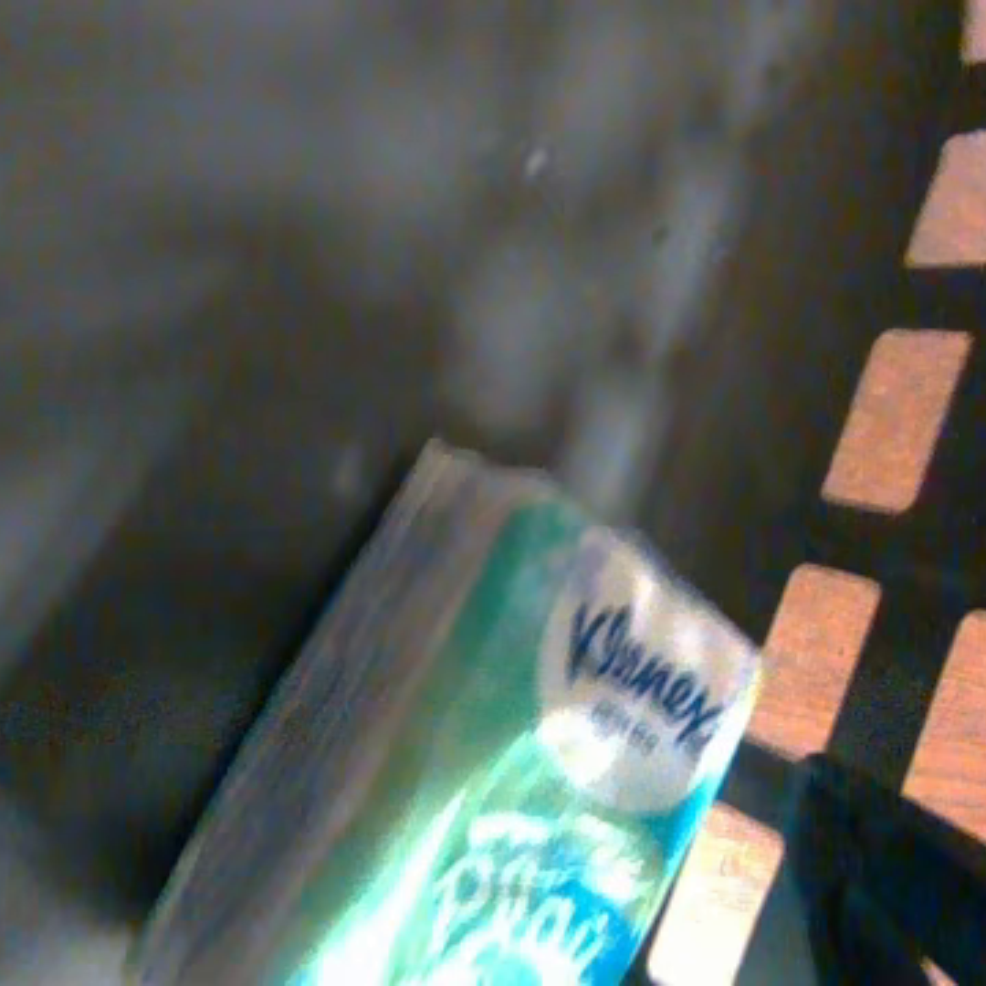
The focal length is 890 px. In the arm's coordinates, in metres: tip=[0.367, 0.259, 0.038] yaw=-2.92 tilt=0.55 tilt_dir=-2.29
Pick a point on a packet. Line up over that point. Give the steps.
Packet: at (439, 839)
Spot straight below the gripper: (380, 809)
Error right in the picture ≈ 0.003 m
Error up in the picture ≈ -0.001 m
Picture right, in the arm's axes = (cos(yaw), sin(yaw)) = (cos(-2.92), sin(-2.92)) = (-0.976, -0.220)
Picture up, in the arm's axes = (-sin(yaw), cos(yaw)) = (0.220, -0.976)
Move = error right × picture right + error up × picture up = 0.003 × (-0.976, -0.220) + (-0.001) × (0.220, -0.976) = (-0.003, 0.000) m
New position = tip + move = (0.367, 0.259) + (-0.003, 0.000) = (0.364, 0.259) m
Distance to move = √((-0.003)² + 0.000²) = 0.003 m
Lined up already (within 0.02 m)? 0.003 < 0.02, so yes
